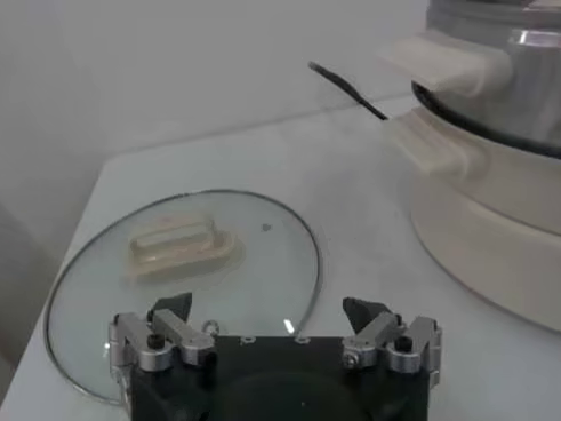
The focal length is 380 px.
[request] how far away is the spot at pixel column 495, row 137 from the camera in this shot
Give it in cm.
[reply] ~25.4 centimetres.
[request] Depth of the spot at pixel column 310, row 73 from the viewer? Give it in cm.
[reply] ~62.4 centimetres.
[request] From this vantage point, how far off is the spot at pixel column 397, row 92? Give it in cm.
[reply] ~68.0 centimetres.
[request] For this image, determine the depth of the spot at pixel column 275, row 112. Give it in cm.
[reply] ~65.0 centimetres.
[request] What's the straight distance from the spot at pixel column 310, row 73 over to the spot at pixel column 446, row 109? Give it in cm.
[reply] ~37.3 centimetres.
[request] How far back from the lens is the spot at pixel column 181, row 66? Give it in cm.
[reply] ~57.3 centimetres.
